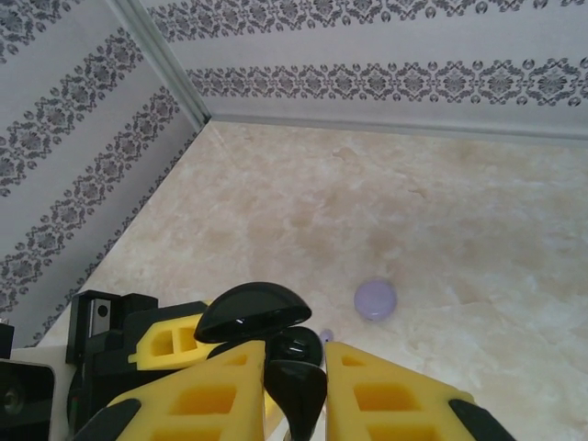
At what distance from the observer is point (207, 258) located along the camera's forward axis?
1.931ft

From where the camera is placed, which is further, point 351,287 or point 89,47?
point 89,47

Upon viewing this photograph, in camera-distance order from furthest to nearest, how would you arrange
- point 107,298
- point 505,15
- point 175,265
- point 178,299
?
point 175,265 > point 178,299 > point 505,15 > point 107,298

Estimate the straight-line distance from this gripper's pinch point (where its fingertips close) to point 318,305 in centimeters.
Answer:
39.0

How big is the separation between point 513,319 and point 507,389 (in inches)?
2.91

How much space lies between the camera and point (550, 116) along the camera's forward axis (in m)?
0.50

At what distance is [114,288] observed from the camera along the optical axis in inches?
24.48

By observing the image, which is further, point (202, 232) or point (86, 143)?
point (86, 143)

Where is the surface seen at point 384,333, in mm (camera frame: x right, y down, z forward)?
(107, 129, 425)

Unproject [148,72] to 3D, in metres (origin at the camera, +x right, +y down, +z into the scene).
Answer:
(-0.307, -0.321, 0.755)

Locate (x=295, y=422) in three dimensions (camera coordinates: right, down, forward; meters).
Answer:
(0.000, 0.049, 0.089)

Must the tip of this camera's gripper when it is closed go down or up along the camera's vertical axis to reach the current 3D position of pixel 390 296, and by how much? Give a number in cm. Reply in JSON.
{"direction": "down", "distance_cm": 5.0}

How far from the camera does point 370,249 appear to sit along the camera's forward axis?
497mm

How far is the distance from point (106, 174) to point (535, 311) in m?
0.75

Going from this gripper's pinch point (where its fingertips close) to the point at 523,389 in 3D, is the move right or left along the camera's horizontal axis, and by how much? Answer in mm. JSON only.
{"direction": "right", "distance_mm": 224}

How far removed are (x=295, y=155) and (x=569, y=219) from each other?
41.8 cm

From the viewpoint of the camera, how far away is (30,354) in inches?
6.20

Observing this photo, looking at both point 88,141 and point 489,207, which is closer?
point 489,207

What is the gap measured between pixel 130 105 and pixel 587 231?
79.0 cm

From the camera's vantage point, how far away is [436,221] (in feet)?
1.60

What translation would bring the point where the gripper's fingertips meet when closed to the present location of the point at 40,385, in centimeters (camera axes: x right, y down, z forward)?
(-11.0, 3.4, 6.1)

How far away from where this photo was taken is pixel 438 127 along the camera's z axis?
58.9 cm

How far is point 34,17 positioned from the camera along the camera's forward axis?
0.57 meters

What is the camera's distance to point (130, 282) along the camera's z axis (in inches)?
24.28

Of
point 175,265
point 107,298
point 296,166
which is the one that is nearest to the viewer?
point 107,298

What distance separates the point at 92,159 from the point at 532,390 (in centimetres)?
76.9

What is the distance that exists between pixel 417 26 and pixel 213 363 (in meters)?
0.54
